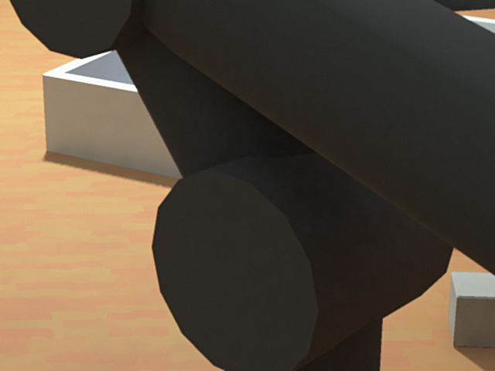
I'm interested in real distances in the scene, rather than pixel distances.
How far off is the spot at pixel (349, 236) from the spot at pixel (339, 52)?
11.3 centimeters
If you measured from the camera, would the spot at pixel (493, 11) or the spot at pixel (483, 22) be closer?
The spot at pixel (483, 22)
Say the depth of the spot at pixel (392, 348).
87.4 centimeters
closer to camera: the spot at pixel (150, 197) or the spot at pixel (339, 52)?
The spot at pixel (339, 52)
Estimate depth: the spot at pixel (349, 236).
61.0 centimeters
